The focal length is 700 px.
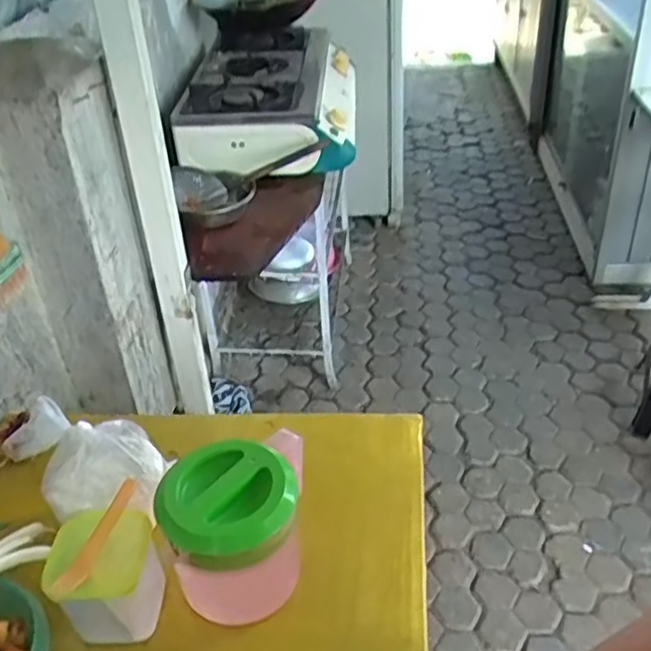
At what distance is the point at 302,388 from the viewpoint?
2.107 metres

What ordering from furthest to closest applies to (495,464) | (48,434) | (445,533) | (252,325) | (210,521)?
(252,325) > (495,464) > (445,533) > (48,434) > (210,521)

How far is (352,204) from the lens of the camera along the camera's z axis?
2.782 m

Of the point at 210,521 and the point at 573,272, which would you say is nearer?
the point at 210,521

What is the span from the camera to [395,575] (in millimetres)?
755

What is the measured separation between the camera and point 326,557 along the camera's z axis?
29.38 inches

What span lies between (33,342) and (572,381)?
1.565m

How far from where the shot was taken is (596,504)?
1.726 meters

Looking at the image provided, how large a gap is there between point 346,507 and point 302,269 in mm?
1116

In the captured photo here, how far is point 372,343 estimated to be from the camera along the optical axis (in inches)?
90.28

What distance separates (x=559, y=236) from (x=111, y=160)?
200.4 centimetres

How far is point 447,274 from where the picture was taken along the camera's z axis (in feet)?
8.443

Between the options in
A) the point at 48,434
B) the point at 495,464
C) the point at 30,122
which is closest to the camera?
the point at 48,434

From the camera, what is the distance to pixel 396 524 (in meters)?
0.809

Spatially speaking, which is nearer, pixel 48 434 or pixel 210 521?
pixel 210 521

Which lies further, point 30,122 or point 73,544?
point 30,122

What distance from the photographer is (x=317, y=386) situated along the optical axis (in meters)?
2.079

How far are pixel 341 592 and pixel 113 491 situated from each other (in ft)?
0.881

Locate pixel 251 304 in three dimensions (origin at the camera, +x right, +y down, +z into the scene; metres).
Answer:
(-0.244, -0.071, 2.290)

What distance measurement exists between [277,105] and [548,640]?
1.290m

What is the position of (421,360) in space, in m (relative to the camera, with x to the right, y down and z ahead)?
(0.299, 0.111, 2.173)

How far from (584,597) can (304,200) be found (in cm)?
106.8

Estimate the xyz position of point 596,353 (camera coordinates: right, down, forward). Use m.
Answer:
(0.854, 0.087, 2.194)
